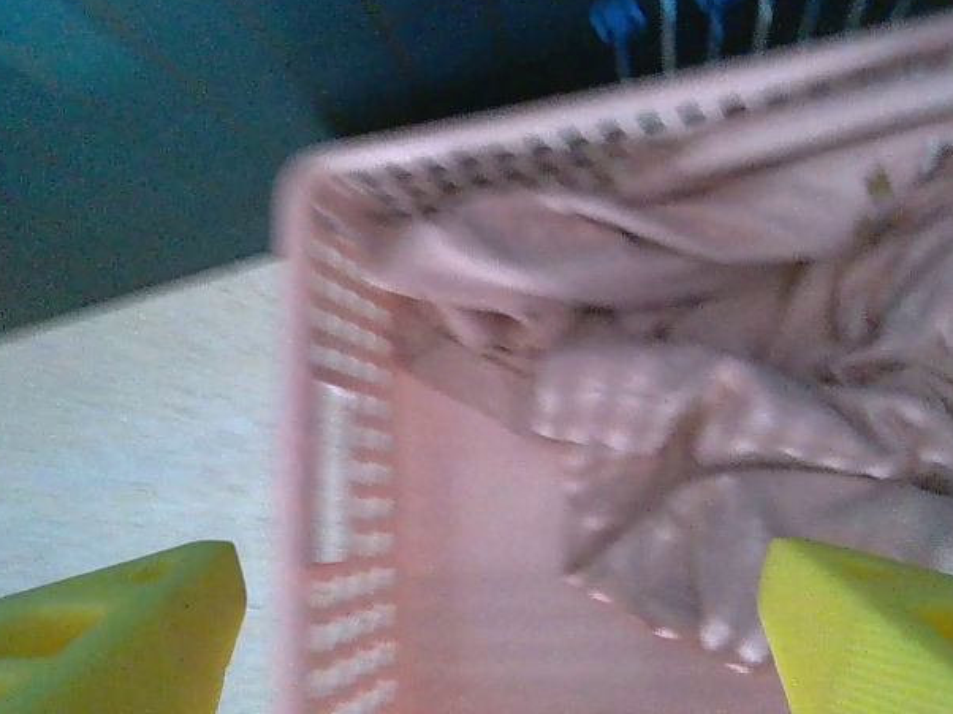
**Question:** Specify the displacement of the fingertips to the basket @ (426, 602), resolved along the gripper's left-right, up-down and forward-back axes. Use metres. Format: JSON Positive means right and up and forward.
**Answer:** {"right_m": -0.03, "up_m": -0.16, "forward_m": 0.13}

